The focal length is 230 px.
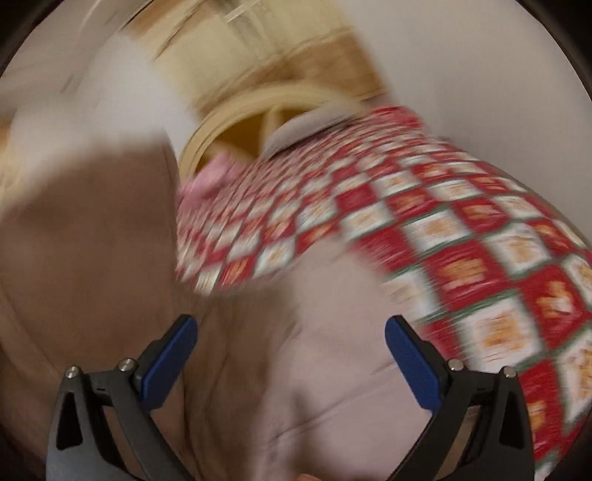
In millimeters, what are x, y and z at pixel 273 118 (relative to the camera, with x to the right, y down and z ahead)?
(-120, -978, 1460)

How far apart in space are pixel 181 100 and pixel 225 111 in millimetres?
435

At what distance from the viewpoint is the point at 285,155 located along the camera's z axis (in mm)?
1167

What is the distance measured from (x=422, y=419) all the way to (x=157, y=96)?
7.612 feet

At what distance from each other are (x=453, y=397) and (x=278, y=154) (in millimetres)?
1405

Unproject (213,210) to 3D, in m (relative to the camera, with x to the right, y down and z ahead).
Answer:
(-0.334, -0.181, 0.949)

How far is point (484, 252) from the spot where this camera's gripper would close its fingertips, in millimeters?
244

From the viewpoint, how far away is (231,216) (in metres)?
0.741

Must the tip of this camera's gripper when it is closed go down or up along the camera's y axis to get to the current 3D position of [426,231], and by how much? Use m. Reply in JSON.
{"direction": "up", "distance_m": 0.065}

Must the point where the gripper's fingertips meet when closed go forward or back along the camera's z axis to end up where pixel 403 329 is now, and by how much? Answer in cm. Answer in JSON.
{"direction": "back", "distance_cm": 4.3}

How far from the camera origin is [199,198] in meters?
1.364

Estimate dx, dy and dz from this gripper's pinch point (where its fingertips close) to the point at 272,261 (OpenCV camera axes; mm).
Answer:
(-32, -20, 281)

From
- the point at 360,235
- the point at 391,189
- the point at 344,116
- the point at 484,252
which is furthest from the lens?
the point at 344,116

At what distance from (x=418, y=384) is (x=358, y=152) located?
730 mm

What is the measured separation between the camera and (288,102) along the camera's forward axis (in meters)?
1.379

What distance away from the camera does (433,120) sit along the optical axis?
132.1 cm

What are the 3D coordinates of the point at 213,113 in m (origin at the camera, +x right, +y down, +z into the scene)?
(-0.590, -1.073, 1.447)

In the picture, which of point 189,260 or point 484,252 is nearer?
point 484,252

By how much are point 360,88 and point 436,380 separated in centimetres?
177.1

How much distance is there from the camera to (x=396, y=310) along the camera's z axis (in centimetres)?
21.4

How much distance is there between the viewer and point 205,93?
1393 millimetres

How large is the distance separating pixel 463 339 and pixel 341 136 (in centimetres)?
104.6

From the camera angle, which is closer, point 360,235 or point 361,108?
point 360,235

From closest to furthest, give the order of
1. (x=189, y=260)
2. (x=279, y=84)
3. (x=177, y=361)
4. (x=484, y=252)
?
1. (x=177, y=361)
2. (x=484, y=252)
3. (x=189, y=260)
4. (x=279, y=84)

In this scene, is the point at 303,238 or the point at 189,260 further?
the point at 189,260

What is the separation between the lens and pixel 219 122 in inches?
58.57

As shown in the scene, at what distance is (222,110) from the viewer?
1432 millimetres
